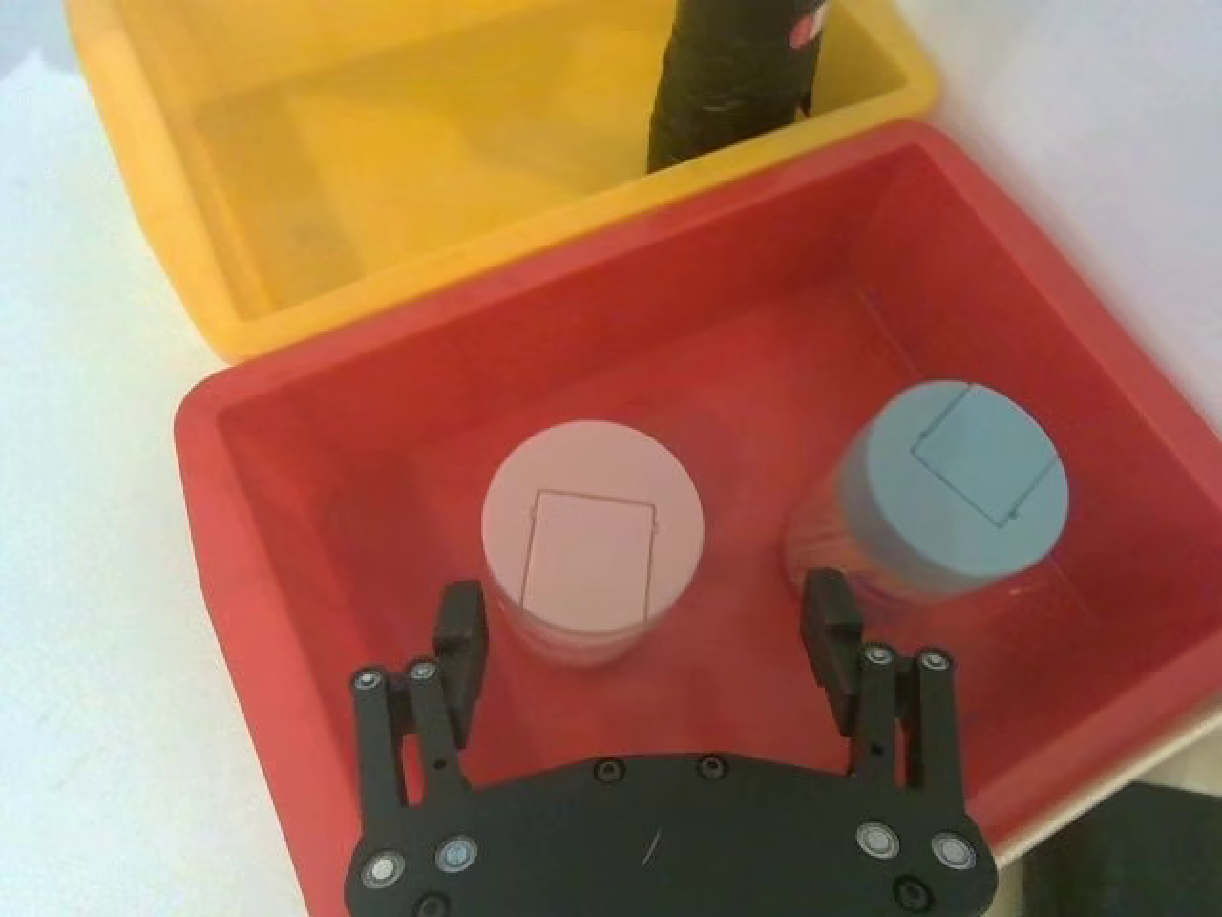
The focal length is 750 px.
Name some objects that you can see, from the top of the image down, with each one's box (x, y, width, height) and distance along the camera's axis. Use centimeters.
- yellow plastic bin: [67, 0, 871, 359], 29.2 cm
- black cylindrical object: [649, 0, 182, 170], 21.9 cm
- red plastic bin: [178, 124, 1044, 793], 23.8 cm
- blue lidded container: [785, 380, 284, 222], 17.0 cm
- pink lidded container: [481, 420, 224, 245], 16.2 cm

